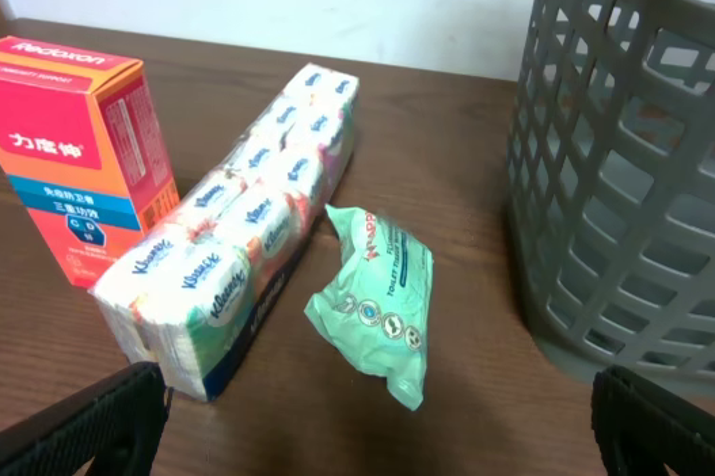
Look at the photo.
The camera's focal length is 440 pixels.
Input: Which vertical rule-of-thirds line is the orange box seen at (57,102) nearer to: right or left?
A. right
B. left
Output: B
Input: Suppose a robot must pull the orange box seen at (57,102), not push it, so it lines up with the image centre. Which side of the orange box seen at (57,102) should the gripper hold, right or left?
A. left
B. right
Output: B
